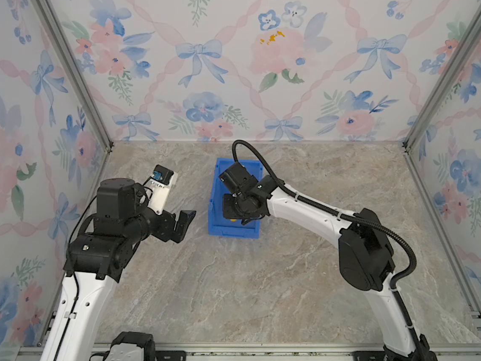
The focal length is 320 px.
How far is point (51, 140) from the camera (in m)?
0.920
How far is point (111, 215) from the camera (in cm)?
51.7
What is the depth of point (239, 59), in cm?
100.1
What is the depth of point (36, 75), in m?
0.851
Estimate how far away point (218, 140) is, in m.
1.254
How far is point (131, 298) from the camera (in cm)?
86.6
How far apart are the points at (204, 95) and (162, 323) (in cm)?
71.9
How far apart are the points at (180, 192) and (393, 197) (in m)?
0.726
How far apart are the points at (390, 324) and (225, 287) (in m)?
0.424
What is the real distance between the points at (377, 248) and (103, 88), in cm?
96.9
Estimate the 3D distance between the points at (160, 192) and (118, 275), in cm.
18.2
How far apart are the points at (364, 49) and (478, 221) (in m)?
0.604
